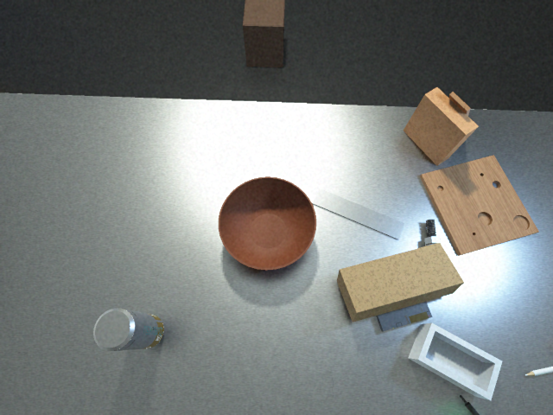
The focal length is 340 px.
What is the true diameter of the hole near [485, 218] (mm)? 27 millimetres
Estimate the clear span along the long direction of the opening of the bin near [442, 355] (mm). 94 millimetres
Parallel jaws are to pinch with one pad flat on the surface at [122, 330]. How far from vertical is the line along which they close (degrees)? 0°
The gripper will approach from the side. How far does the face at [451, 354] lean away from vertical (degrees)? 90°
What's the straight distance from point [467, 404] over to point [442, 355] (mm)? 73 millimetres
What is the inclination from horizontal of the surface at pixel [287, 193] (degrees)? 61°
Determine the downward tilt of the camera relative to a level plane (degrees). 69°
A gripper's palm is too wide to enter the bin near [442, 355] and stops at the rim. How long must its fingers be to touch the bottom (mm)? 34 millimetres
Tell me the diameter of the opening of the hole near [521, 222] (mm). 29 millimetres
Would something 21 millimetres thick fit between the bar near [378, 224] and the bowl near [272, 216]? yep
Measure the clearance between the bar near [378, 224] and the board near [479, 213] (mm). 70 millimetres
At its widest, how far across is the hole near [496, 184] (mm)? 16 millimetres
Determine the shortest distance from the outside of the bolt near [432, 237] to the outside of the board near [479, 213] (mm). 19 millimetres
